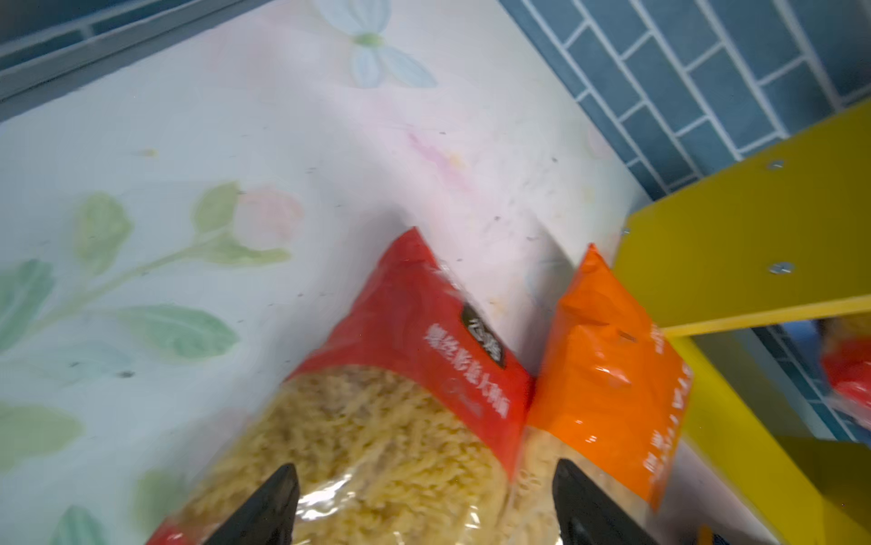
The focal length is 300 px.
How far the fingers are from the red fusilli bag at (400, 425)? In inches, please. Digits only. 2.6
